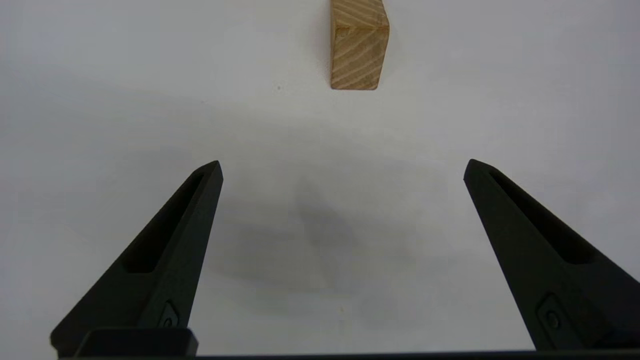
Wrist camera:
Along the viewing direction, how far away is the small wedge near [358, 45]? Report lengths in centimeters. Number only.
14.8

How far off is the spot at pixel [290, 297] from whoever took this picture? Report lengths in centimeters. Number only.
18.7

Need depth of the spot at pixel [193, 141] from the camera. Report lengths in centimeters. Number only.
16.8

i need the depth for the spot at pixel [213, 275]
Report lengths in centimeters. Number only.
18.1

